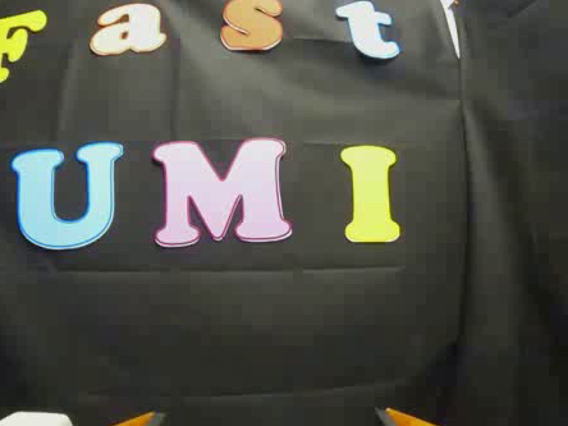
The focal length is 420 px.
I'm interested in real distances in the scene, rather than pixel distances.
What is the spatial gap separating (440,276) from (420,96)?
66.2 centimetres

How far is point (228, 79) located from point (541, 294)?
3.687 ft

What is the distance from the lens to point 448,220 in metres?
1.18

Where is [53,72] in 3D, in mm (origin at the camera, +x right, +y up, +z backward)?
(-740, 544, -1152)

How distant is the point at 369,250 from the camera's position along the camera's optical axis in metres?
1.14

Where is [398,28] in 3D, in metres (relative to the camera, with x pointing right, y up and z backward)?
(0.419, 0.783, -1.369)

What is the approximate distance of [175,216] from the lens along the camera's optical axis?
3.551 feet

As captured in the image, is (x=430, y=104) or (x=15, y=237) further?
(x=430, y=104)

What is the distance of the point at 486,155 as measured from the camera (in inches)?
44.85

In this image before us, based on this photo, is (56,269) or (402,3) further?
(402,3)

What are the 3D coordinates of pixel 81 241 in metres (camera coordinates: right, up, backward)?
(-0.536, -0.076, -1.018)

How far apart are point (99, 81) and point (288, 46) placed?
0.63 metres

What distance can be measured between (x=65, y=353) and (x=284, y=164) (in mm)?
852

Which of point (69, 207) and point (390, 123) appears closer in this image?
point (69, 207)

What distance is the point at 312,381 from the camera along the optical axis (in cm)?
105.5

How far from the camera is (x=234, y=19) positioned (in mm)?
1342

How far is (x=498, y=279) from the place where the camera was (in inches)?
40.47

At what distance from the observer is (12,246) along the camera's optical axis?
38.60 inches

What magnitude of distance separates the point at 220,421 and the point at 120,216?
69.5 centimetres

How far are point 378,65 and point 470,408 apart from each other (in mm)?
1275

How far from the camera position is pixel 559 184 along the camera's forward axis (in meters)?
0.83
